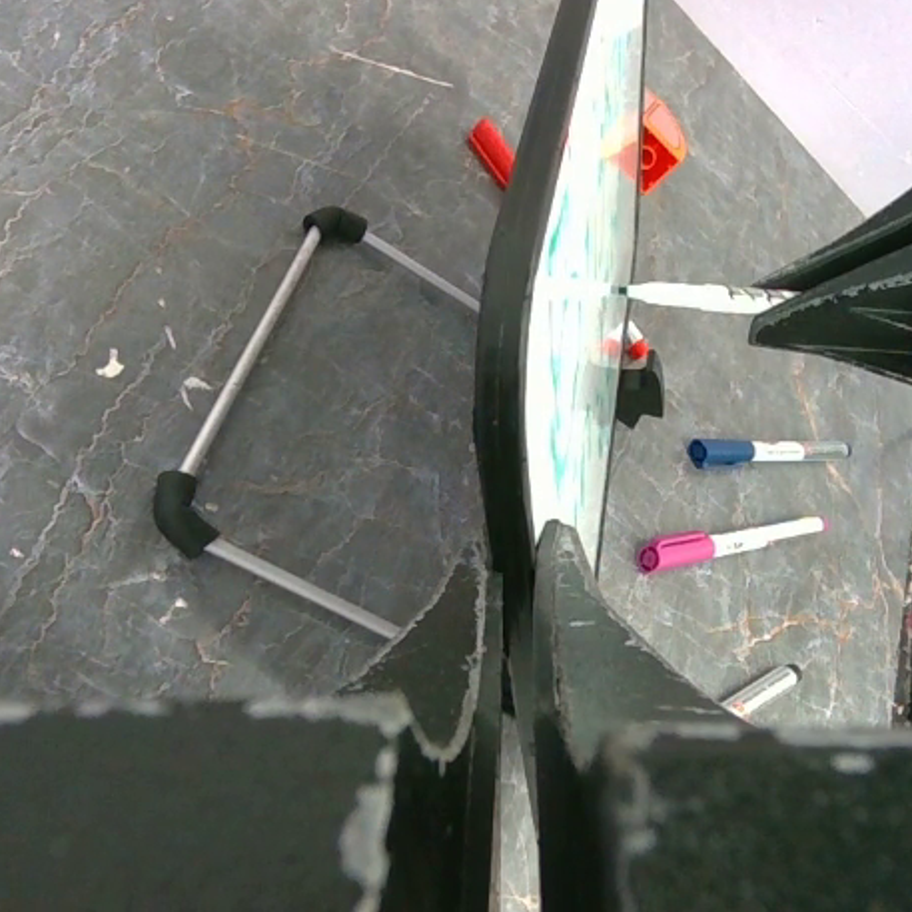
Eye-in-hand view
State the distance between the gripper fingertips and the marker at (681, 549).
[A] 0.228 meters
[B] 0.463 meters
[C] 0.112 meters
A
